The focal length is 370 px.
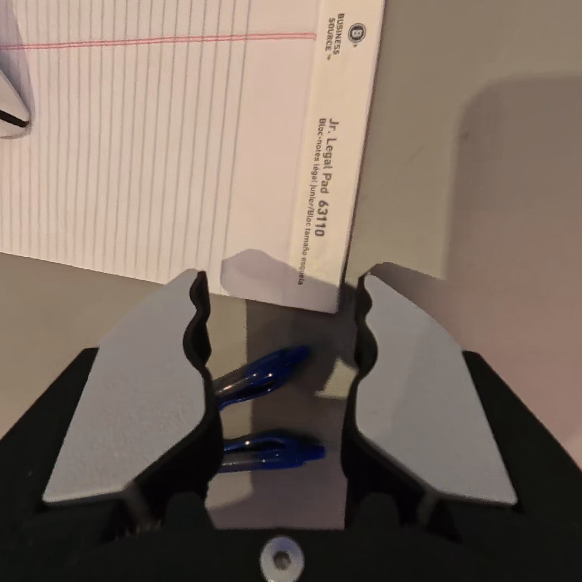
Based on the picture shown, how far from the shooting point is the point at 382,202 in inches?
5.56

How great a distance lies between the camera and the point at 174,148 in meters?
0.17

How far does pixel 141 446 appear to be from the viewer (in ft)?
0.21

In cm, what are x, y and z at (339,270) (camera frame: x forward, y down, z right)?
(14.9, -0.8, 1.9)

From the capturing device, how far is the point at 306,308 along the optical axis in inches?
6.09

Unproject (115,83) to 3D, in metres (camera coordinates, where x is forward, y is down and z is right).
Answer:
(0.171, -0.094, -0.080)

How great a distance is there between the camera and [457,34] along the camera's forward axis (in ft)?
0.42

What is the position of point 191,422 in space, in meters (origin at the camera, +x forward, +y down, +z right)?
(0.070, 0.026, -0.019)

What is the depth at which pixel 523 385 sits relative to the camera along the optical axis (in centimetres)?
13.3

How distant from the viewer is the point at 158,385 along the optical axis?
78 millimetres

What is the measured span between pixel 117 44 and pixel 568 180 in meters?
0.19

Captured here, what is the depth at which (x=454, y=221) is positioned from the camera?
134mm

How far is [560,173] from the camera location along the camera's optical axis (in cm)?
12.3
